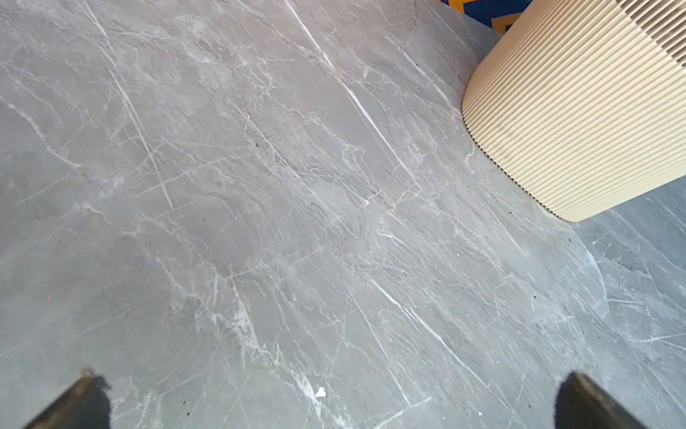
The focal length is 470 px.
the spot at pixel [464, 380] observed depth (inches):
15.6
estimated 3D distance, the spot at pixel [381, 338] to the spot at pixel [421, 129] (inches):
8.7
camera range gap the spot at pixel [3, 73] over the spot at pixel [1, 338] (inches):
2.0
